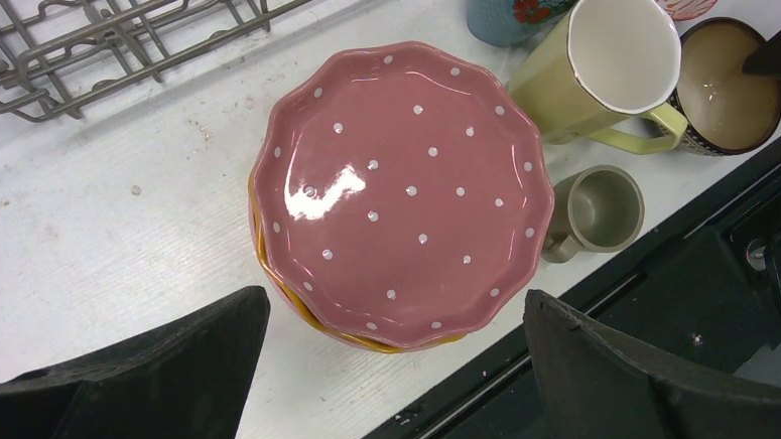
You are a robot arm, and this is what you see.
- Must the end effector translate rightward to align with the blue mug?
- Yes
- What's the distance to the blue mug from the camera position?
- 31.8 centimeters
